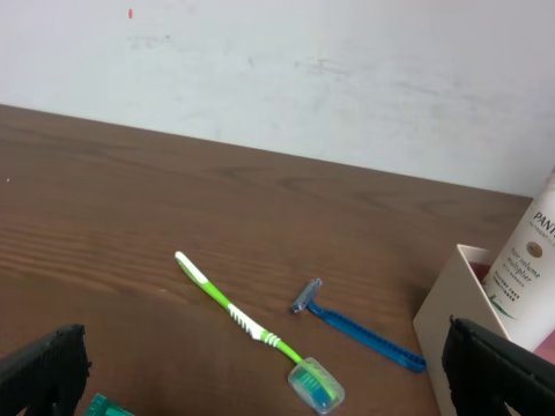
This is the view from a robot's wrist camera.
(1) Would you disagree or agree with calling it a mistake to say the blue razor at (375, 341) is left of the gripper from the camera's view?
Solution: agree
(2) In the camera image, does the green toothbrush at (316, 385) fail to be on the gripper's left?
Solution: yes
